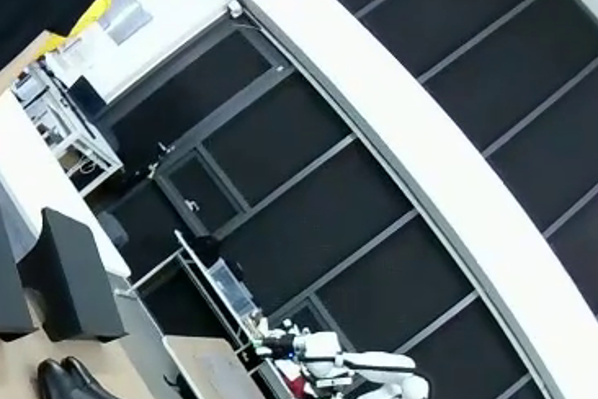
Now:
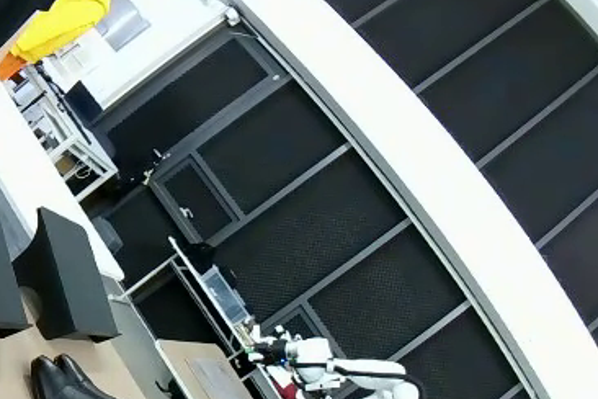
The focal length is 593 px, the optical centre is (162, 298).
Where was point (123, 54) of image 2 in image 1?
[125, 48]
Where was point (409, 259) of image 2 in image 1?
[416, 249]
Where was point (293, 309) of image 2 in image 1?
[300, 302]
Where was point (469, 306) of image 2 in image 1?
[477, 296]
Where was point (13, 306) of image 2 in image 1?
[19, 310]
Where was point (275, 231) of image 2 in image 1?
[281, 223]
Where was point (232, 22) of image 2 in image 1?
[235, 13]
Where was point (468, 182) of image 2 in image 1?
[474, 171]
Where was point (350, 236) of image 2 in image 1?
[356, 227]
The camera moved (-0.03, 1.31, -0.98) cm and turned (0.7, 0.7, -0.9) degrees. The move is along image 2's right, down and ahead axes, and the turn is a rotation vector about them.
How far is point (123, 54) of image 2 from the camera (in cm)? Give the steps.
Same point in image 1: (125, 48)
Lens distortion: too large to triangulate
Depth ≈ 562.2 cm
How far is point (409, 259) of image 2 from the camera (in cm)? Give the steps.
Same point in image 1: (416, 249)
Lens distortion: too large to triangulate
Depth ≈ 443.7 cm
